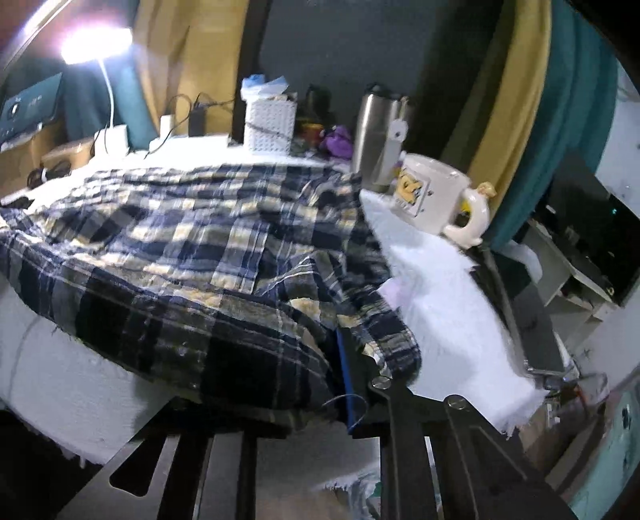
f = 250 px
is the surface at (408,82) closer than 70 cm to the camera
yes

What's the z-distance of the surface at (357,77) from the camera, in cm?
43.4 cm

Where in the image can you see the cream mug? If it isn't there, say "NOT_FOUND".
(432,196)

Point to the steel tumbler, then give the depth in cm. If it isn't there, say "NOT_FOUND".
(376,136), 30.1 cm

